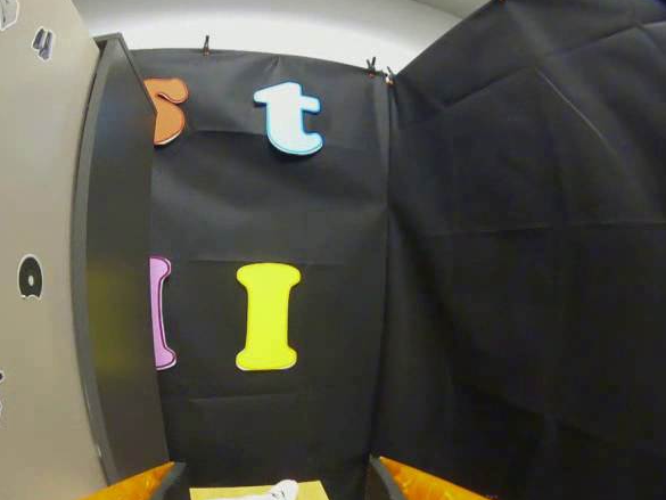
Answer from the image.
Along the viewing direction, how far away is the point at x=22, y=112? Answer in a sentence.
Looking through the camera, the point at x=22, y=112 is about 19.3 cm away.

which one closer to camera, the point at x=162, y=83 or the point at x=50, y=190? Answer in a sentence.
Of the point at x=162, y=83 and the point at x=50, y=190, nearest the camera position is the point at x=50, y=190.

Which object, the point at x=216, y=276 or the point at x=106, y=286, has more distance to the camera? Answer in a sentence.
Comparing how far the point at x=216, y=276 and the point at x=106, y=286 are from the camera, the farther is the point at x=216, y=276.

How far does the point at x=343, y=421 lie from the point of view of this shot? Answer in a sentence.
Seen from the camera, the point at x=343, y=421 lies at a depth of 88.7 cm.

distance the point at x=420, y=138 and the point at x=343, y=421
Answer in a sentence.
The straight-line distance between the point at x=420, y=138 and the point at x=343, y=421 is 86.9 cm.

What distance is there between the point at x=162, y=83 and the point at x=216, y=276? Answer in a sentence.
distance from the point at x=162, y=83 to the point at x=216, y=276 is roughly 59.4 cm

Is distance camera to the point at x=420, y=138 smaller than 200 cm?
Yes

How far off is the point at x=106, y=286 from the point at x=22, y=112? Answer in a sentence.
The estimated distance from the point at x=106, y=286 to the point at x=22, y=112 is 25.3 cm.

